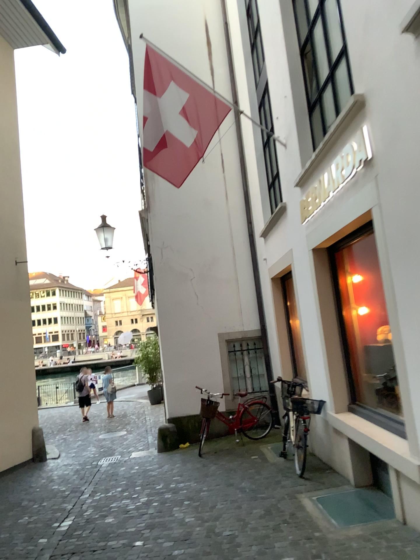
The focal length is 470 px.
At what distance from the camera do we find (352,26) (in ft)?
12.2

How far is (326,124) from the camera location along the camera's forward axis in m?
4.93

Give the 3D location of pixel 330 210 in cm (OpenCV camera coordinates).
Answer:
(117, -61, 448)

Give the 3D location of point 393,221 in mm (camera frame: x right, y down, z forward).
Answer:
(1330, -382, 3357)

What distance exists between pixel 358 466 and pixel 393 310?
77.9 inches

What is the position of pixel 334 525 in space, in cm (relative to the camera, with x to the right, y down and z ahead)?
(106, 212, 393)

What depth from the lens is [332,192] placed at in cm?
438

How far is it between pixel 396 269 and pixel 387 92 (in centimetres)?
123

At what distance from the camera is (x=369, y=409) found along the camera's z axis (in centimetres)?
449

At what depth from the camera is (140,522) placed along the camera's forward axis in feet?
15.4

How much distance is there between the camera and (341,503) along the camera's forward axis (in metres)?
4.32

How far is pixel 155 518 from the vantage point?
473 centimetres

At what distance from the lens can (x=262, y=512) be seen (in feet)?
14.6

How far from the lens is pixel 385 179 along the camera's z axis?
336cm
